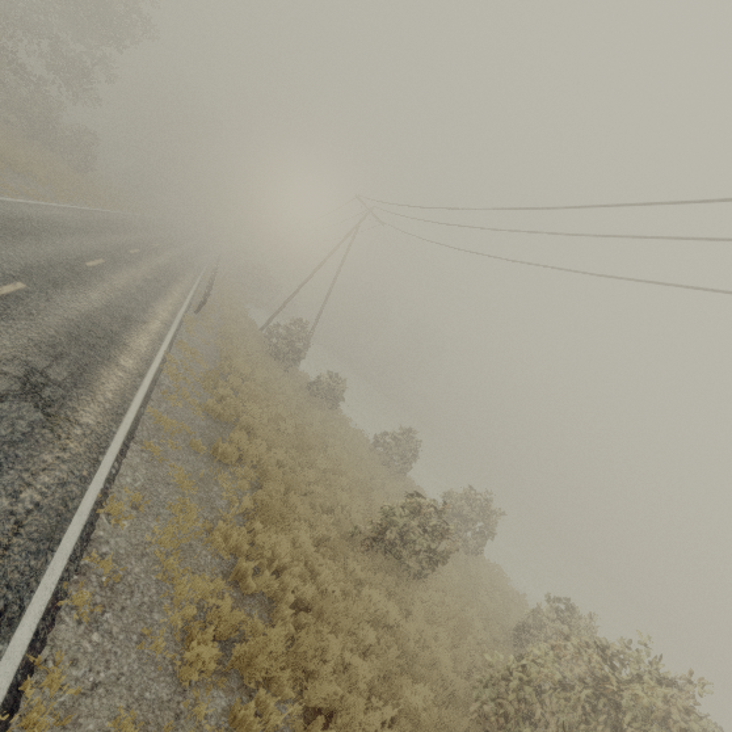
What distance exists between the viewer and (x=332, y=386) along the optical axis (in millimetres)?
24161

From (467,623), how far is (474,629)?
1.11 meters

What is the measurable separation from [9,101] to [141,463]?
30.8 meters

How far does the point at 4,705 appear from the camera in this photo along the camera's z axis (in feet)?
12.3

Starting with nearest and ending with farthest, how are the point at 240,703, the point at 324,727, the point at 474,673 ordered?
the point at 240,703
the point at 324,727
the point at 474,673

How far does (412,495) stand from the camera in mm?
12412

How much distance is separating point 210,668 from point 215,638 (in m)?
0.84

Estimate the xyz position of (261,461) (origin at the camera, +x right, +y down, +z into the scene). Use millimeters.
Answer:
(-2962, 2662, 11904)

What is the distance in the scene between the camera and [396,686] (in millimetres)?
7562

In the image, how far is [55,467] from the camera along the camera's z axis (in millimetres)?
6235

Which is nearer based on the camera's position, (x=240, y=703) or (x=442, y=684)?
(x=240, y=703)

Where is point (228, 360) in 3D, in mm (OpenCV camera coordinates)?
(-6037, -285, 18243)

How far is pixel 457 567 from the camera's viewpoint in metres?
16.4

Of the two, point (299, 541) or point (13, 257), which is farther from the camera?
point (13, 257)

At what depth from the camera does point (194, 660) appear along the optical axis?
18.0 ft

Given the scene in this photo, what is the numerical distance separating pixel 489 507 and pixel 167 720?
15121mm

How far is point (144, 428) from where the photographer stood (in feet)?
30.1

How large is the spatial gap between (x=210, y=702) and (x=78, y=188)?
3085cm

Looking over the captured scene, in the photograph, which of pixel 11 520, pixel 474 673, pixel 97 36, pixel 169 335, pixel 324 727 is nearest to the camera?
pixel 11 520

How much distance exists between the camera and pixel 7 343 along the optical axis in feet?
25.3

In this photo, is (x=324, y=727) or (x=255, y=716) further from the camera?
(x=324, y=727)
